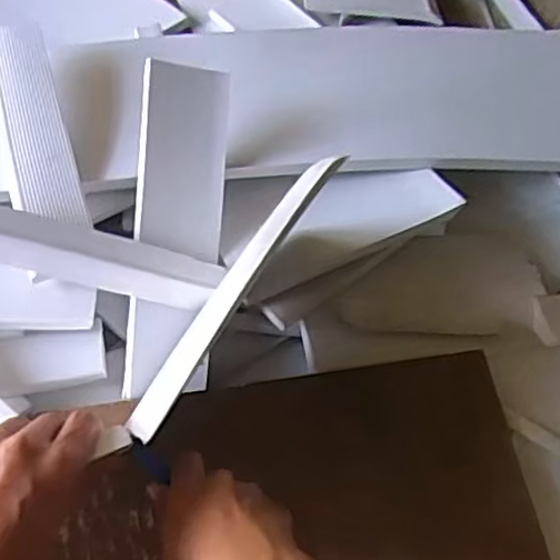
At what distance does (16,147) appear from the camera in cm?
60.6

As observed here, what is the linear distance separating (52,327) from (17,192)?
0.116 metres

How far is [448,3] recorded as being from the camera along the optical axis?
906 millimetres

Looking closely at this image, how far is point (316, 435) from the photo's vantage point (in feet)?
1.775

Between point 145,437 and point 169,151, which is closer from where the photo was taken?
point 145,437

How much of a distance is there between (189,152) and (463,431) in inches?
12.50

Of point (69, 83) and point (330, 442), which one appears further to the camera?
point (69, 83)

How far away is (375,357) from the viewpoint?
0.569 m

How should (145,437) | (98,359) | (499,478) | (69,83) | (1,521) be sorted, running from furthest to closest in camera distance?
(69,83) > (98,359) > (499,478) > (145,437) > (1,521)

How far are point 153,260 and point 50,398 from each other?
0.141m

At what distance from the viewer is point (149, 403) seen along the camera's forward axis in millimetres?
403

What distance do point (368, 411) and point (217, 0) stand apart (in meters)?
0.541

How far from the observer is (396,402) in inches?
21.34

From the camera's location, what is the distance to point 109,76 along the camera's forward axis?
27.61 inches

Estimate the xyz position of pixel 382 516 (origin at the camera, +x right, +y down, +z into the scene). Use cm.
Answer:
(7.4, 16.9, 50.5)

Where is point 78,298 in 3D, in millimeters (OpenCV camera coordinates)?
(-162, 15, 569)

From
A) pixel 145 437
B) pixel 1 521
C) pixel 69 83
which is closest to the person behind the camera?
pixel 1 521

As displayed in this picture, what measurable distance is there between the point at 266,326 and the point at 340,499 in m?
0.163

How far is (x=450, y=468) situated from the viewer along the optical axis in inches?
20.34

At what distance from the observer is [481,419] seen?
21.13 inches

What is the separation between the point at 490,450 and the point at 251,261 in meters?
0.241

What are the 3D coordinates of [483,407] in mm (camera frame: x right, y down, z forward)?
(155, 97, 541)

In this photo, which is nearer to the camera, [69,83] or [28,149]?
[28,149]
